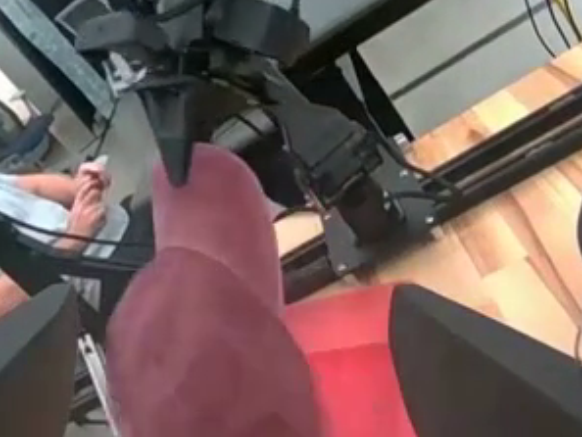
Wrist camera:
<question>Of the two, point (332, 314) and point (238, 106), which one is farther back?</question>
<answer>point (332, 314)</answer>
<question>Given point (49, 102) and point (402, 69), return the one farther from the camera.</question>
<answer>point (49, 102)</answer>
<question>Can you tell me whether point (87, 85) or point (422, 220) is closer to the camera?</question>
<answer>point (422, 220)</answer>
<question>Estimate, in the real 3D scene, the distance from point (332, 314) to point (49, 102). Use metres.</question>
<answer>5.12</answer>
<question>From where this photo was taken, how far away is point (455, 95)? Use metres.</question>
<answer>2.65</answer>
